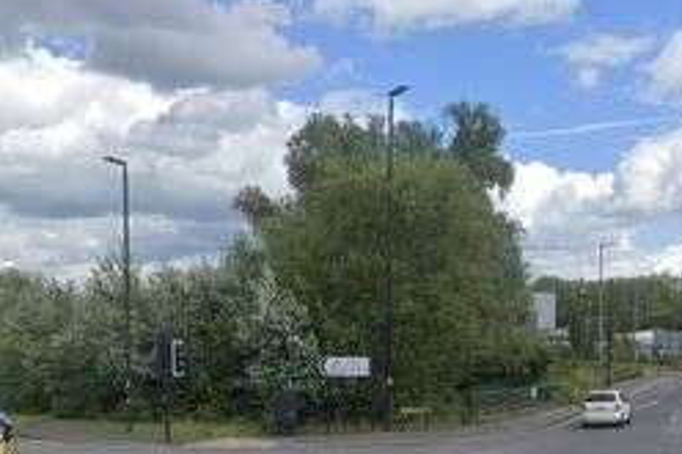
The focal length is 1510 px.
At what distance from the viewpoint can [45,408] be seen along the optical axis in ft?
209

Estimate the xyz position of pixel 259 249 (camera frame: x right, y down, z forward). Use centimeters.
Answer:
(-302, 82, 5612)

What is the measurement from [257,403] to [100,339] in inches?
320

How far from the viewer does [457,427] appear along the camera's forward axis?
52216mm

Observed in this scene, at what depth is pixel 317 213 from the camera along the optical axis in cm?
5548

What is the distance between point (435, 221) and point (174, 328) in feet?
33.6

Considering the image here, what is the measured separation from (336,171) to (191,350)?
28.1 feet

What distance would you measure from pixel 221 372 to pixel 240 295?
9.37ft

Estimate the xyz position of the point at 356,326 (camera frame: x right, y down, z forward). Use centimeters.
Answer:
(52, 346, 5276)

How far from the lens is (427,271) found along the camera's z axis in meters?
52.8

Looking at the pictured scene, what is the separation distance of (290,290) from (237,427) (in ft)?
19.8

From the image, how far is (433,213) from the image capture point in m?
52.7

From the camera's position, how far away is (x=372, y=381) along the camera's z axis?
171 ft

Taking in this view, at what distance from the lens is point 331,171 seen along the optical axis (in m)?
57.0

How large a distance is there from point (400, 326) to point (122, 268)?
12.9 metres

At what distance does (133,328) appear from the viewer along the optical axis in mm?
55305

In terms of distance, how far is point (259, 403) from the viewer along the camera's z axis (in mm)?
51877

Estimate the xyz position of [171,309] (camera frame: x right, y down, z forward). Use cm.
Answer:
(-620, 301, 5500)
